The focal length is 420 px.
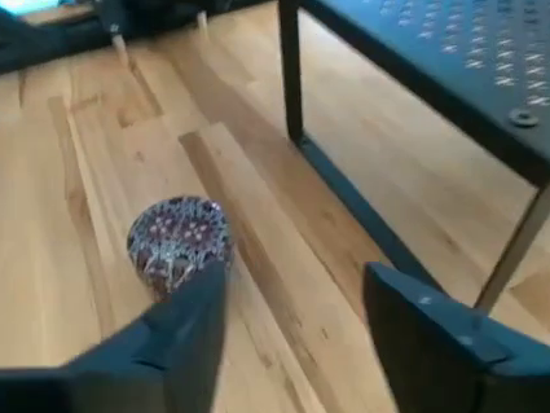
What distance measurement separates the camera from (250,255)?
282mm

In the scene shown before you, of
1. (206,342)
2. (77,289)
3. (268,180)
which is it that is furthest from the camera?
(268,180)

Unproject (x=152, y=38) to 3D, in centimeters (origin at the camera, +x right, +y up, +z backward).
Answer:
(-15.5, 21.1, -51.8)

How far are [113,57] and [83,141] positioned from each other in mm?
162

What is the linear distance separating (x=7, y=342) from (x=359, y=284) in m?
0.219

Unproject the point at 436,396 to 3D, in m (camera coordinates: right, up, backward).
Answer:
(0.028, -0.033, -0.072)

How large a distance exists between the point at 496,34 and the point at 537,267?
0.150 meters

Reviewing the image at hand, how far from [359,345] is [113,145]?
0.894ft

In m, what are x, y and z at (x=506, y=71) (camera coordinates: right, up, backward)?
(0.092, 0.053, -0.168)

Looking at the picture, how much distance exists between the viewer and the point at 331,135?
1.195 feet

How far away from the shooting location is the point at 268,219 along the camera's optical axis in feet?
0.996

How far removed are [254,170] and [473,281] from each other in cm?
17.7

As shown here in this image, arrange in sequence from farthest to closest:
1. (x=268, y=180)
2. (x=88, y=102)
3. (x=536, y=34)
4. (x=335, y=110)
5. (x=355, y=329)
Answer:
(x=88, y=102) → (x=335, y=110) → (x=268, y=180) → (x=355, y=329) → (x=536, y=34)

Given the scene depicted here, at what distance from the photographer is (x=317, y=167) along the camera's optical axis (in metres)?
0.335

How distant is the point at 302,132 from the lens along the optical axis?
0.359 metres

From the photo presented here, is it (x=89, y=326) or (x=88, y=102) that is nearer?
(x=89, y=326)

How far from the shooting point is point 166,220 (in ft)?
0.823

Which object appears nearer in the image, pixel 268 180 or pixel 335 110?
pixel 268 180

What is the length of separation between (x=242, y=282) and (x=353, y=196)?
0.351ft

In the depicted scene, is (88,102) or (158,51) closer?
(88,102)

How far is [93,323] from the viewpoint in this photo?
254 millimetres

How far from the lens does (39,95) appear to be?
44.4cm

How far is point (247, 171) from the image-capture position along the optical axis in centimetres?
34.0
